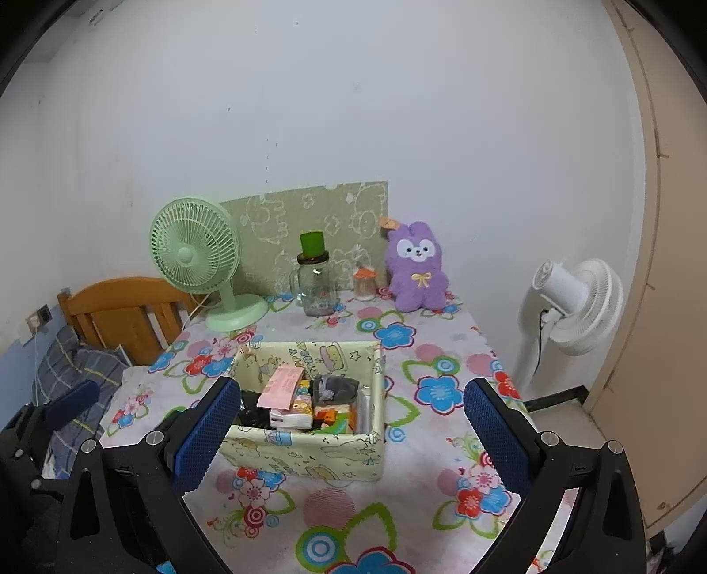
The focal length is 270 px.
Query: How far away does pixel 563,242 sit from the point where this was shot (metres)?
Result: 0.663m
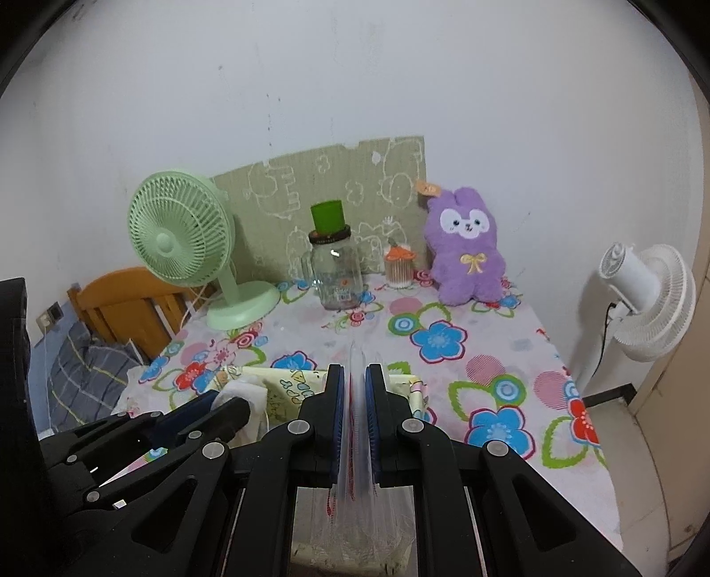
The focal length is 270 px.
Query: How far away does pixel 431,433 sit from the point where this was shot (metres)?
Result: 0.073m
